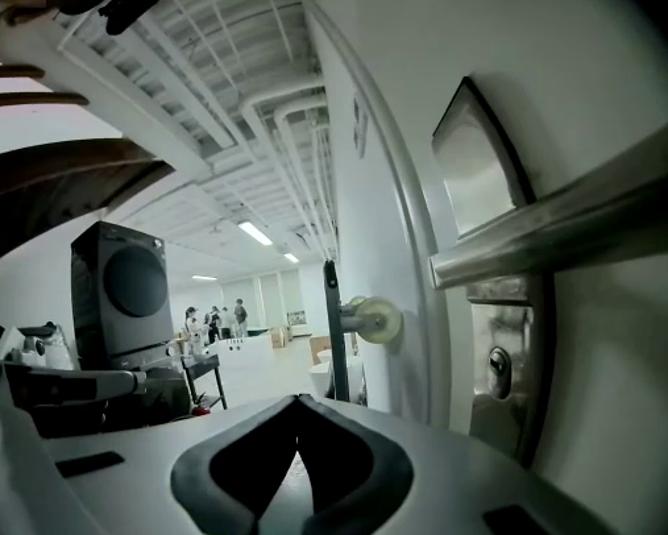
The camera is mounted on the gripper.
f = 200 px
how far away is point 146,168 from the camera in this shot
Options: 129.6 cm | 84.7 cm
129.6 cm
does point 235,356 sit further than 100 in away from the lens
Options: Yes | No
Yes
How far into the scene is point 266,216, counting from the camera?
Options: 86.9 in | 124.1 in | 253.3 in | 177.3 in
124.1 in
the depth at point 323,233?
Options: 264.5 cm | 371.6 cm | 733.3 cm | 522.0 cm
371.6 cm
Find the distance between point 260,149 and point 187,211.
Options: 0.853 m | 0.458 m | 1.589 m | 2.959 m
1.589 m
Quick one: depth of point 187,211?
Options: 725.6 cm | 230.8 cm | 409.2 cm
230.8 cm
